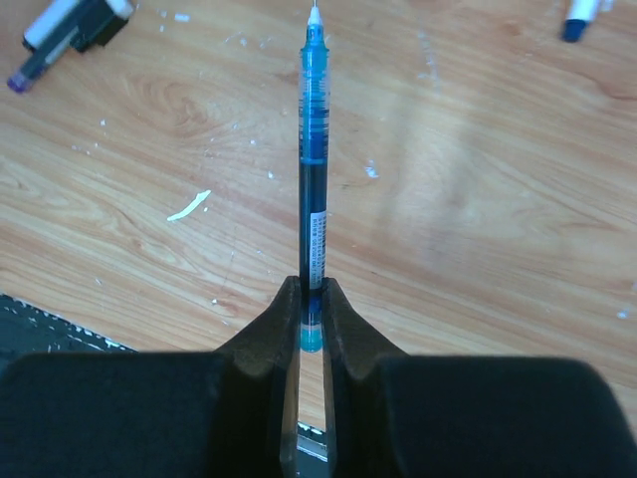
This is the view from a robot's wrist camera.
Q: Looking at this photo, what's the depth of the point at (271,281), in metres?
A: 0.24
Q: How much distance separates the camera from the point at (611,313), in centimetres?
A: 21
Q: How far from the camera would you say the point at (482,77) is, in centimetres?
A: 20
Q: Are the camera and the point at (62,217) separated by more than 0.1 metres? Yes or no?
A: Yes
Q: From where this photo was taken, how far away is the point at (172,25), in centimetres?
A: 22
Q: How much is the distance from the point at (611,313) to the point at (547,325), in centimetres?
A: 3
